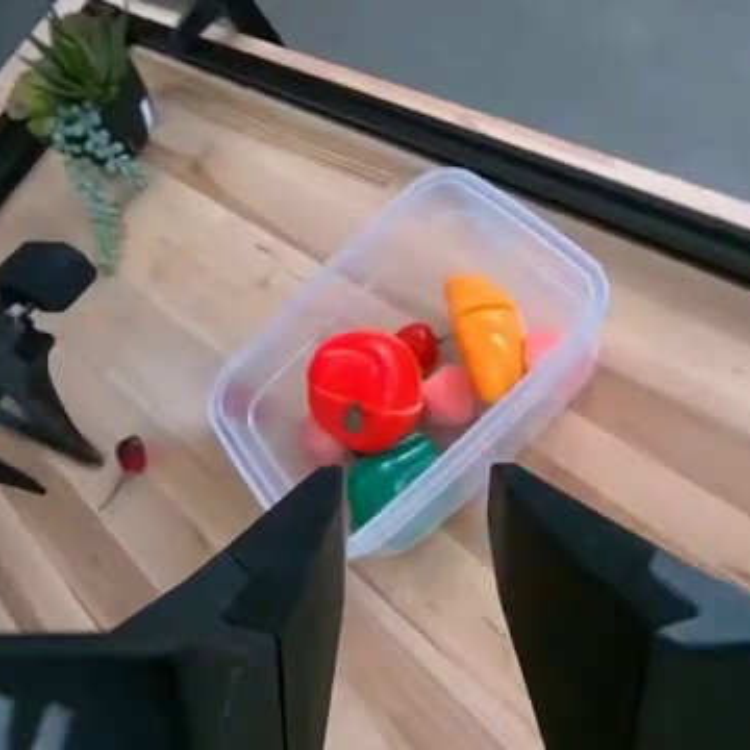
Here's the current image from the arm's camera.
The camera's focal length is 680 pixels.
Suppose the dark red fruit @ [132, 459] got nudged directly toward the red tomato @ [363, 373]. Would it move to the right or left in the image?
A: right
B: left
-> A
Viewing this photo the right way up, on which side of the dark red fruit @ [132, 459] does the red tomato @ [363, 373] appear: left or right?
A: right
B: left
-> A
